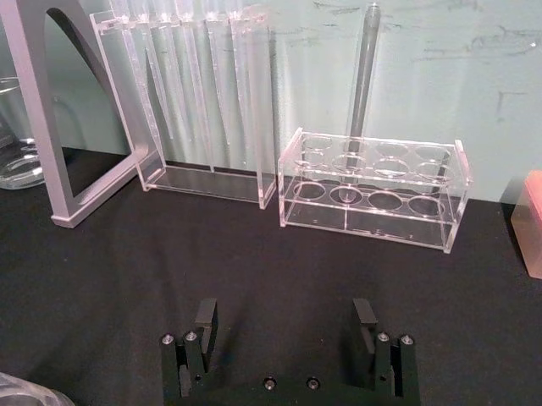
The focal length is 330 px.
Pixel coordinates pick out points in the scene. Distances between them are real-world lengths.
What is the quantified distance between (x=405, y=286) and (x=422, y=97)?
0.176 m

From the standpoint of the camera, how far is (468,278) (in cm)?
26.6

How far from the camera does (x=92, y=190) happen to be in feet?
1.238

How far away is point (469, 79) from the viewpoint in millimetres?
290

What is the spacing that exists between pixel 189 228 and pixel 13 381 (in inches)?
6.81

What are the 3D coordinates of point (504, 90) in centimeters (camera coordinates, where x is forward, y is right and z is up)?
(28.7, 20.4, 9.8)

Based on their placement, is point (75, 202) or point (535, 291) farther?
point (75, 202)

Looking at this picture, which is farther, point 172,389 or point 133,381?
point 133,381

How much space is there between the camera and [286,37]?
12.61 inches

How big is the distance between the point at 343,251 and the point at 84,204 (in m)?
0.275

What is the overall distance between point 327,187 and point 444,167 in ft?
0.384

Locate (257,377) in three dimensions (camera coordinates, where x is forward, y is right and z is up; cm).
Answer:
(21.1, -0.8, -11.1)

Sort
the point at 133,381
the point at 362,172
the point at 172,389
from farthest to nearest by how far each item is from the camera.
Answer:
the point at 362,172 → the point at 133,381 → the point at 172,389

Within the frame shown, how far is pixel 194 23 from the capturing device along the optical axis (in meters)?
0.286

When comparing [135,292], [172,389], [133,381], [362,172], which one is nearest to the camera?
[172,389]

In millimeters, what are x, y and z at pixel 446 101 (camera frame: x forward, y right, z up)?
(306, 164, 95)

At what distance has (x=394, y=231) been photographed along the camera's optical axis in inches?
12.25

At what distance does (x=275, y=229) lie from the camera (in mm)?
327

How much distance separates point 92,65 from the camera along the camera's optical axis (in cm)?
35.9

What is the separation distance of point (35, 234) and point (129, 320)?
17.2cm

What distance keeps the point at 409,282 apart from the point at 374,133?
15.8 cm

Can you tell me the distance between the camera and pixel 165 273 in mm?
287

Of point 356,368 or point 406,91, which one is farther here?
point 406,91
